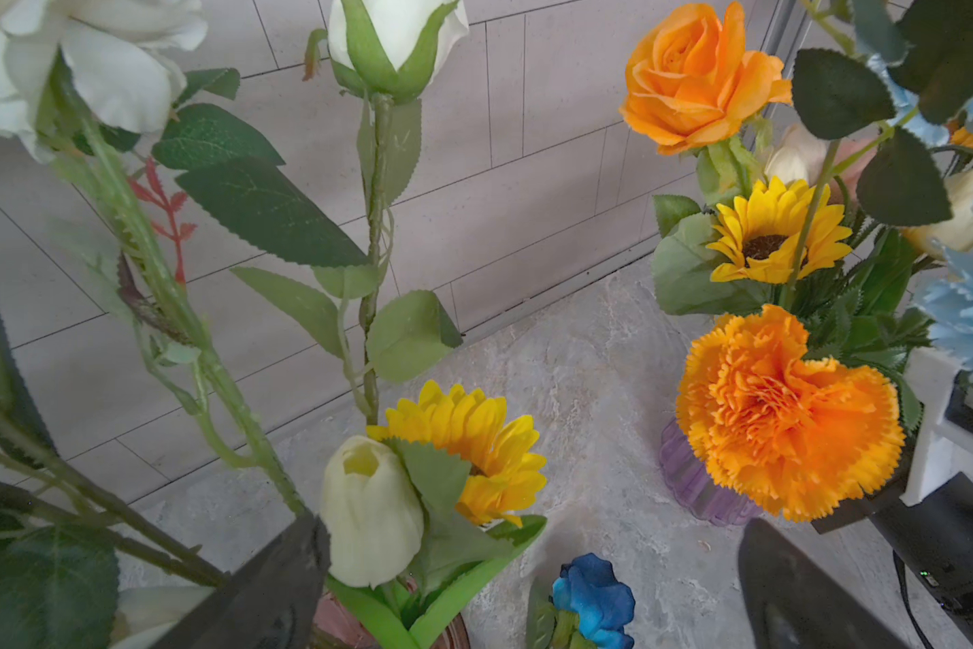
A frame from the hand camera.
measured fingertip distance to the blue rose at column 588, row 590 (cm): 31
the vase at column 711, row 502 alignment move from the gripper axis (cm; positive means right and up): (16, -27)
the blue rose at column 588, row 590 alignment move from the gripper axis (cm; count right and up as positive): (4, -27)
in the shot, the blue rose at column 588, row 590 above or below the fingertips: below
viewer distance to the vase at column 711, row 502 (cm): 41
